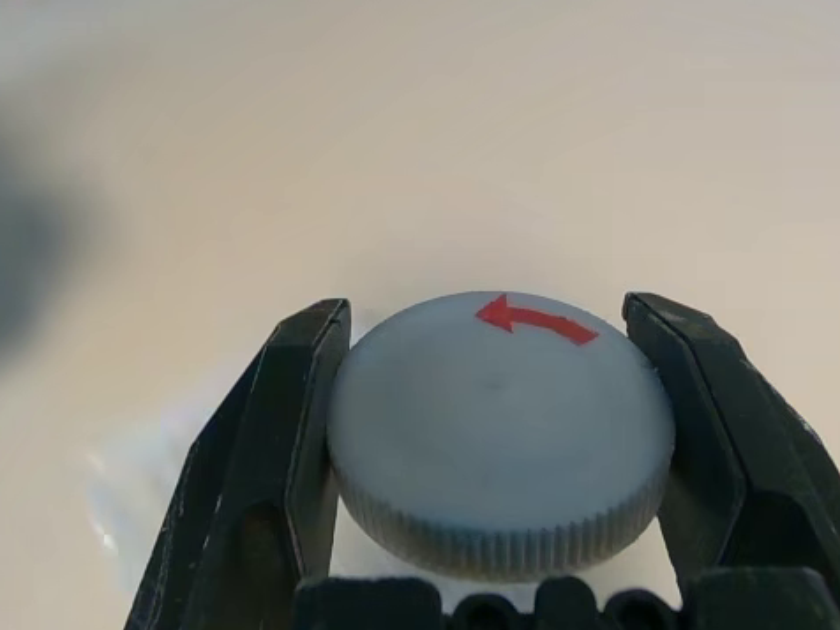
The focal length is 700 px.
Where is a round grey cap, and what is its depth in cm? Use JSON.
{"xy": [502, 429], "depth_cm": 9.5}
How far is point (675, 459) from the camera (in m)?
0.101
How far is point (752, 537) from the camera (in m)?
0.082
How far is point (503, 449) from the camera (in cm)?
9.3
